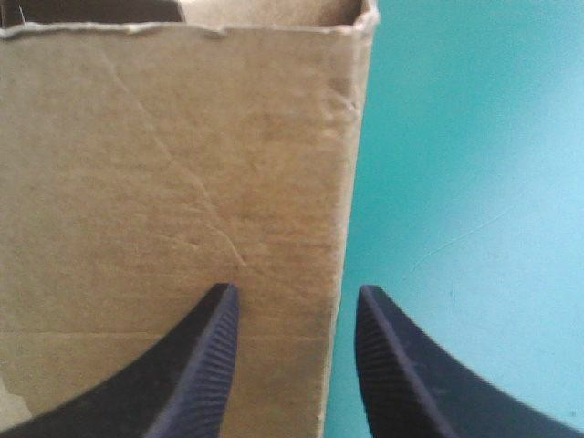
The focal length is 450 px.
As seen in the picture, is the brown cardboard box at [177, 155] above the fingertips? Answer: yes
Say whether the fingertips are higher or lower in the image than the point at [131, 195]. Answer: lower
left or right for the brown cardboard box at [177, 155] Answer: left
